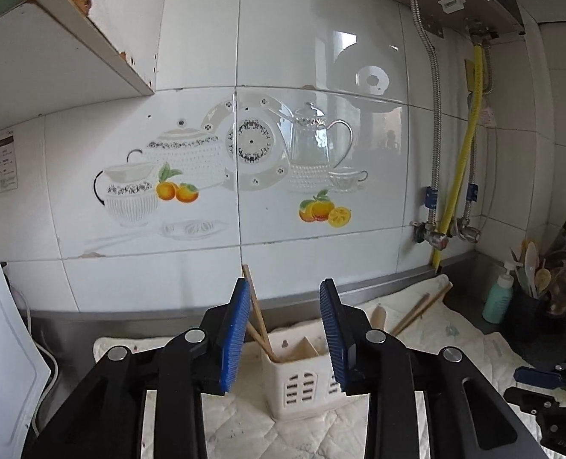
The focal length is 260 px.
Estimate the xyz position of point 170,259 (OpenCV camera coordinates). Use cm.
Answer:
(-18.3, 4.9, 39.9)

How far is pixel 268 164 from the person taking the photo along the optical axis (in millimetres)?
401

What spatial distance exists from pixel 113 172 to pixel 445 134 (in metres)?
0.656

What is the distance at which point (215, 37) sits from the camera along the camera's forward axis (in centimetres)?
31.4

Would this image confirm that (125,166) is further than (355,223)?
No

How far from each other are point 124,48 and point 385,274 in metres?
0.590

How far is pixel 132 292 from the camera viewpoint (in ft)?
1.296

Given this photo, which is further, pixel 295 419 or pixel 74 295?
pixel 74 295

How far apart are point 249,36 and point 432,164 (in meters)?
0.444

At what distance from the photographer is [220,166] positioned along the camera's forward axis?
380mm

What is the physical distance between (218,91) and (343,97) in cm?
20.8

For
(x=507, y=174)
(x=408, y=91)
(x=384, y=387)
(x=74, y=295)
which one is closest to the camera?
(x=384, y=387)

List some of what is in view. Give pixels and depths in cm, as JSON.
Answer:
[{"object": "holder", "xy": [304, 382], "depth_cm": 30.0}]

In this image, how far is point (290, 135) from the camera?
39.6 centimetres

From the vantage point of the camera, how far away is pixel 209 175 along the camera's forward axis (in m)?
0.380

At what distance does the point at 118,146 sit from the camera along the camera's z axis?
1.062ft

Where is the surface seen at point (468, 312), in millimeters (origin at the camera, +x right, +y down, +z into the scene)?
(485, 223, 539)

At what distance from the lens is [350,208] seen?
46.5cm
